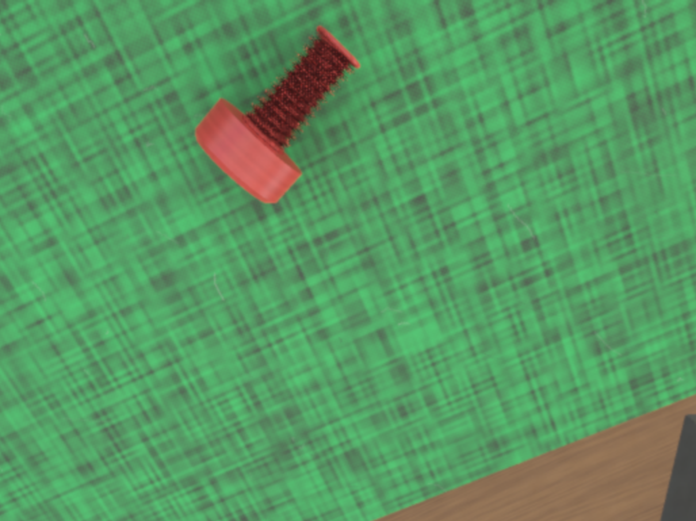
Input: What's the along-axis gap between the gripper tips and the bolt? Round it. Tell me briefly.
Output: Roughly 19 cm.
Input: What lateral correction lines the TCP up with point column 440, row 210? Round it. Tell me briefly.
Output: 7 cm to the right, roughly.
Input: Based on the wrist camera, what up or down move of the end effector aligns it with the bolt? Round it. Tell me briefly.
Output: The bolt is 2 cm up.
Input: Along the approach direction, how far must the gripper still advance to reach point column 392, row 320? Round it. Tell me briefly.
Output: About 22 cm along the axis.
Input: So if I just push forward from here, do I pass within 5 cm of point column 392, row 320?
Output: no
